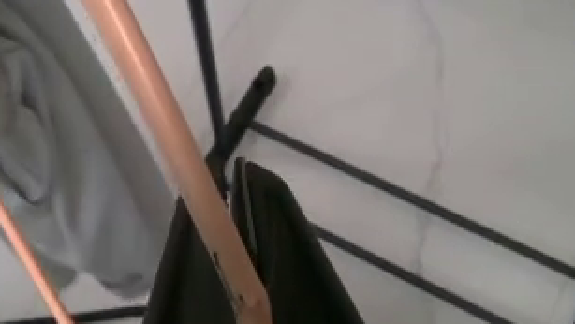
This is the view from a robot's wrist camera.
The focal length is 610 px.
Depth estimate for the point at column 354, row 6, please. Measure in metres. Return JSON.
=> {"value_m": 1.41}
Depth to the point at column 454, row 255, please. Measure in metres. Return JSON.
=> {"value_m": 1.17}
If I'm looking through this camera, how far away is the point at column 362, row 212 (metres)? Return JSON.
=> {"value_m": 1.20}
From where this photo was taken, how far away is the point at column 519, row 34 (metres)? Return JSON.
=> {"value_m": 1.38}
